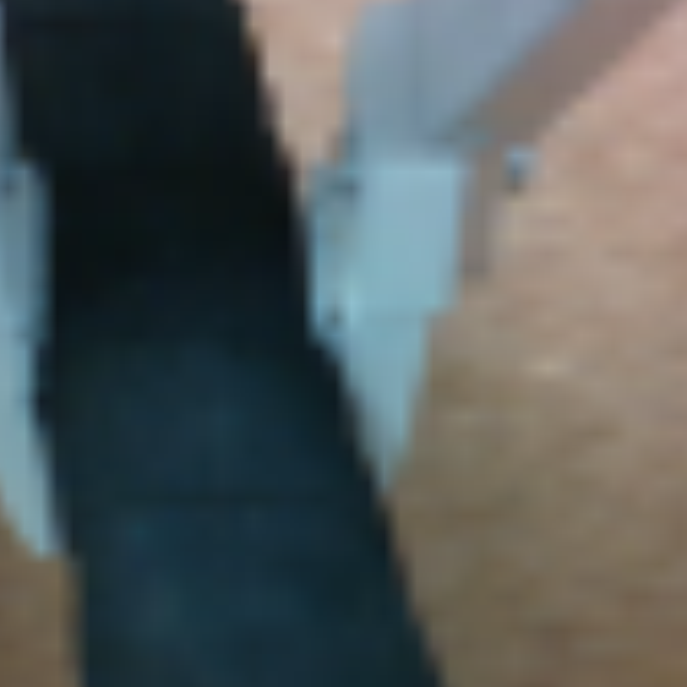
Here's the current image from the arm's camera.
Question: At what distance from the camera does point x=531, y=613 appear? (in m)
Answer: 0.300

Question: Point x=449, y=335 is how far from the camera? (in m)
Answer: 0.333

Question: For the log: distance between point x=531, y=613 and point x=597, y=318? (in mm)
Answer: 64

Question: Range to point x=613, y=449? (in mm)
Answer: 317

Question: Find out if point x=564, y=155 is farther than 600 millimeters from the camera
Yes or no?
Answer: No.

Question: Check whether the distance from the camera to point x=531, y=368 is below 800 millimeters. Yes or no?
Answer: Yes.

